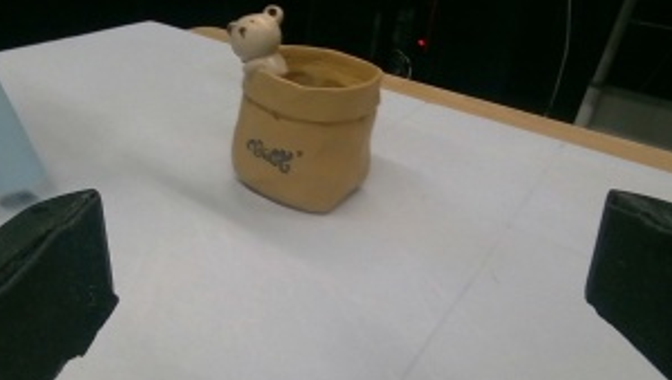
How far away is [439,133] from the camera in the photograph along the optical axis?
400 millimetres

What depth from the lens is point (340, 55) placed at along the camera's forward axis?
0.299m

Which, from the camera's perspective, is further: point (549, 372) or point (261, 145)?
point (261, 145)

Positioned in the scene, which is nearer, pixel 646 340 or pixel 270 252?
pixel 646 340

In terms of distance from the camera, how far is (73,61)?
18.49 inches

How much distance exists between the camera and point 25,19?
104.8 cm

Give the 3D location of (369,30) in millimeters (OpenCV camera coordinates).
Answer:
(114, -554, 1707)

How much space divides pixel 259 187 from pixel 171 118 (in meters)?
0.136

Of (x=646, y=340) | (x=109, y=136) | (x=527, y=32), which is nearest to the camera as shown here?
(x=646, y=340)

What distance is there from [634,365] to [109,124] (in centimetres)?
35.5

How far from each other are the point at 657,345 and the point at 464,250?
0.630 ft

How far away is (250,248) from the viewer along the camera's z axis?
25.4 cm

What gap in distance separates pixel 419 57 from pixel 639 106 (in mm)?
811

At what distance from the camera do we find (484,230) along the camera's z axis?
0.287 meters

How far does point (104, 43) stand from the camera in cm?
52.8

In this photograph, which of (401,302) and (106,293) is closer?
(106,293)

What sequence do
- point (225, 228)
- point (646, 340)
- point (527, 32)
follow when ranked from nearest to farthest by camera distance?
point (646, 340)
point (225, 228)
point (527, 32)

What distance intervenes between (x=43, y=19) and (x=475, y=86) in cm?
135.7

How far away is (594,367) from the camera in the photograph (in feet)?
0.681

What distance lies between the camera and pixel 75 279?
73 millimetres

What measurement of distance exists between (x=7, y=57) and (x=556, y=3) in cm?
153.0

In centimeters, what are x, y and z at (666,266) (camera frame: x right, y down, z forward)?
(5.0, 1.2, 7.7)

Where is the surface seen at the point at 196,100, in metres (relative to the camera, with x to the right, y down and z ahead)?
(-0.121, -0.078, 0.418)
